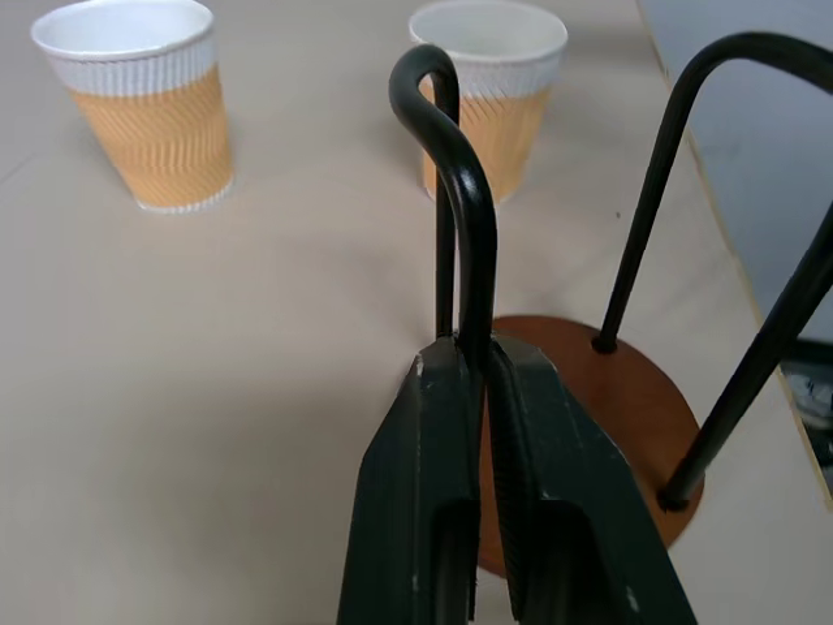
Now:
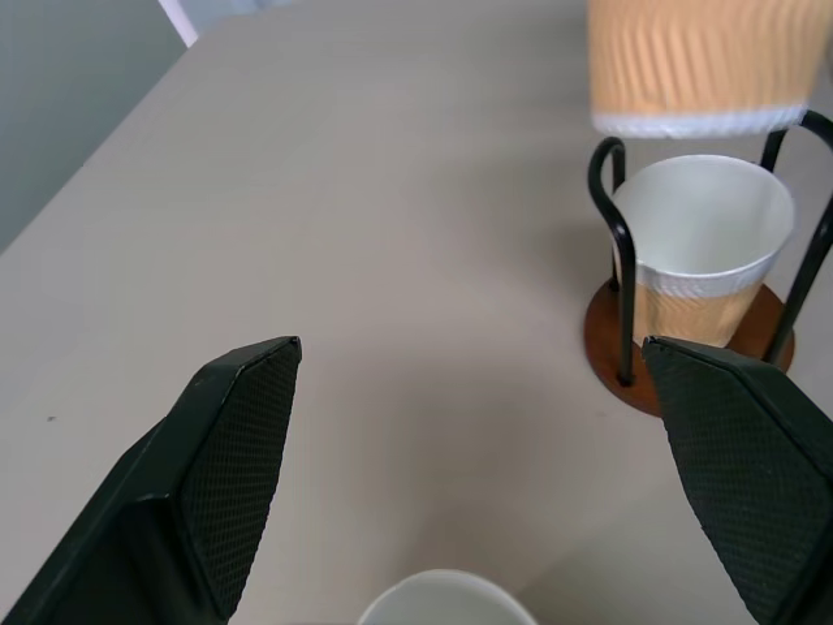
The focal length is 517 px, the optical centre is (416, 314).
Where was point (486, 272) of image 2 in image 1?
[255, 301]
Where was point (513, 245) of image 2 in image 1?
[303, 266]
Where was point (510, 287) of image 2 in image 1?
[288, 326]
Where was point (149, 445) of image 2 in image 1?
on the gripper
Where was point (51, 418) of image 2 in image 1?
out of view
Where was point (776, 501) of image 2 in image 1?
on the gripper
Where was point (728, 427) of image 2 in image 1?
on the gripper
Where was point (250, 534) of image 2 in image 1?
on the gripper
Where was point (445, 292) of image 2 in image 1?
[184, 324]
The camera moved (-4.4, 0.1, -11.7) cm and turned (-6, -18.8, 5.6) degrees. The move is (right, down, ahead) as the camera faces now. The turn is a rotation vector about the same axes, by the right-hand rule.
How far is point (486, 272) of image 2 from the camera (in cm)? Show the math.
Match in image 1: (255, 301)
Lens distortion: small
With the camera's turn undone = (255, 301) rotated by (6, 18.8, -5.6) degrees = (426, 255)
Parallax in x = 426 − 486 = -60 px
Pixels from centre = 426 − 416 = 10 px
Depth = (focal length × move right − pixels from centre × move ahead) / parallax = (517 × (-4.4) − 10 × (-11.7)) / (-60) = (-2274.8 − (-117)) / (-60) = -2157.8 / (-60) = 36.0 cm
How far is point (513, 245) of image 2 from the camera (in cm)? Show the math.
Match in image 1: (303, 266)
Lens distortion: small
With the camera's turn undone = (303, 266) rotated by (6, 18.8, -5.6) degrees = (467, 215)
Parallax in x = 467 − 513 = -46 px
Pixels from centre = 467 − 416 = 51 px
Depth = (focal length × move right − pixels from centre × move ahead) / parallax = (517 × (-4.4) − 51 × (-11.7)) / (-46) = (-2274.8 − (-596.7)) / (-46) = -1678.1 / (-46) = 36.5 cm
